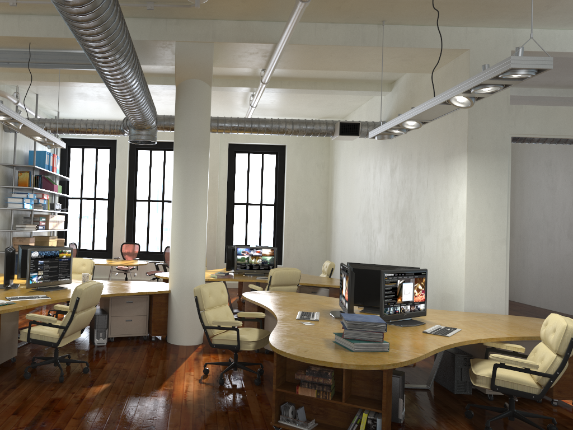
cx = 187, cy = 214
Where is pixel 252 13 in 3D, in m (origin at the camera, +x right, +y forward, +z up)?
(0.84, 6.44, 2.61)

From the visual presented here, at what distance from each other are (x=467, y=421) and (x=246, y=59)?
17.3 feet

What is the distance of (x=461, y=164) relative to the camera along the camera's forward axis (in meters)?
6.72

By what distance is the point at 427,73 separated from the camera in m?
7.65

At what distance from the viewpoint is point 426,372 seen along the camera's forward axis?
5.99 metres

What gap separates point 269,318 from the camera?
6.51 metres

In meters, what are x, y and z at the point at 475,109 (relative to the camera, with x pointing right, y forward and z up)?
(3.82, 6.59, 1.40)

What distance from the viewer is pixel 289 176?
13520 mm

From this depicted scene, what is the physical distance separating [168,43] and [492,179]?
469 centimetres

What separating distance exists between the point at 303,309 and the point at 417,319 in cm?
120

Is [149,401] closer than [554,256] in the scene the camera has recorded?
Yes

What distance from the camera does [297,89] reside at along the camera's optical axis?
9377mm

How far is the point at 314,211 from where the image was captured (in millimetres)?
13485

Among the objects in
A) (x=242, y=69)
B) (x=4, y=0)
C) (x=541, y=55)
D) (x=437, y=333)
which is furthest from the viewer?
(x=242, y=69)

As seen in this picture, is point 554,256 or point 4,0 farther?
point 554,256

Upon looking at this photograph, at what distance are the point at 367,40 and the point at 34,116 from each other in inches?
297

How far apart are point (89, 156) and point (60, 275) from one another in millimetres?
13208

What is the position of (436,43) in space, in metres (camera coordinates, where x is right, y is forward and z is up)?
(3.32, 6.61, 2.28)

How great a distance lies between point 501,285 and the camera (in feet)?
21.4

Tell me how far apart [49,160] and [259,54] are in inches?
252

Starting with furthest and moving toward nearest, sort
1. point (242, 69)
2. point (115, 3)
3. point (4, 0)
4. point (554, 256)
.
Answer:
point (554, 256)
point (242, 69)
point (4, 0)
point (115, 3)

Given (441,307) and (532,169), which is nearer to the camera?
(441,307)

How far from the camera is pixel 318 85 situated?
30.5ft
